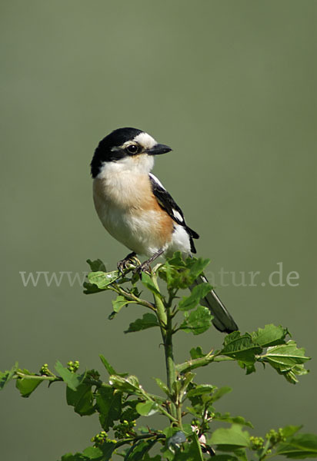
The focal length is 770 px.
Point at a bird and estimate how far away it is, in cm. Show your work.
Position in the image: (144, 207)
Edge pixels: (104, 137), (222, 331)
Apparent span = sqrt((222 - 104)^2 + (331 - 137)^2) = 227 px
True span ≈ 15.2 cm
Distance from the camera = focal length * true span / apparent span = 770 * 15.2 / 227 = 51.6 cm
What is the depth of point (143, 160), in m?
0.521
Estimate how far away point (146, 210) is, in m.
0.510
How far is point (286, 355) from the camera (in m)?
0.321
